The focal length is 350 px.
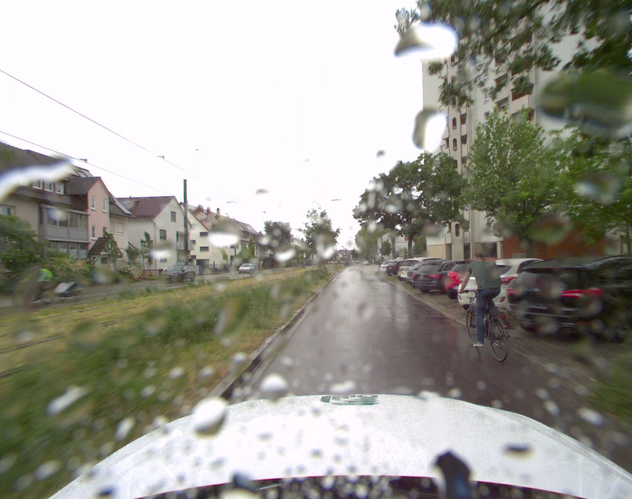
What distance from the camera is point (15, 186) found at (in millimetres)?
28271

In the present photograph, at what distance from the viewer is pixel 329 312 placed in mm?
10753

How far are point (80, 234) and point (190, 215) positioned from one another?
31.4m

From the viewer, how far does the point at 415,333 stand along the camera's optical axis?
7238 mm

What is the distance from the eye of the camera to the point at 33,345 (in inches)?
294

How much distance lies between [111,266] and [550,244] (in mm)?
39652

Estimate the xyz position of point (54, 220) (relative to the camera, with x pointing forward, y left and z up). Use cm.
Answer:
(3062, 2099, 227)

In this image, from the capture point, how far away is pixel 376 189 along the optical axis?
27357 mm

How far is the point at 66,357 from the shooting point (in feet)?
19.6

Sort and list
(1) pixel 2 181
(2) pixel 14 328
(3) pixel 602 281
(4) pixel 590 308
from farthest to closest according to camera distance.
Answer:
(1) pixel 2 181 → (2) pixel 14 328 → (3) pixel 602 281 → (4) pixel 590 308

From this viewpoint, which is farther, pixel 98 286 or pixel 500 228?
pixel 98 286

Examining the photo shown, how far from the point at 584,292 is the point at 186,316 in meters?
6.90

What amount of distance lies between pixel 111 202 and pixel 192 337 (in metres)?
36.2

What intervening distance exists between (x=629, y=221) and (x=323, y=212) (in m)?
20.8

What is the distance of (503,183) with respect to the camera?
66.4 ft

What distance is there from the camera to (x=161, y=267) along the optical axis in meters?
48.0

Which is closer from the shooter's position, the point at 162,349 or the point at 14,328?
the point at 162,349

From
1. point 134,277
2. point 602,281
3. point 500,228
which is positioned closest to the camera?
point 602,281

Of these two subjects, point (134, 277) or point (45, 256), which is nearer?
point (45, 256)

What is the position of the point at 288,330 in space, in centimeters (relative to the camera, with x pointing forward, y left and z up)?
(779, 56, -176)

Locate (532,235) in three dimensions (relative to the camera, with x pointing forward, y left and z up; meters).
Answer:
(19.81, -12.80, 0.83)

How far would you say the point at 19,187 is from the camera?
28467 mm

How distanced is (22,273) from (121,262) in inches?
659
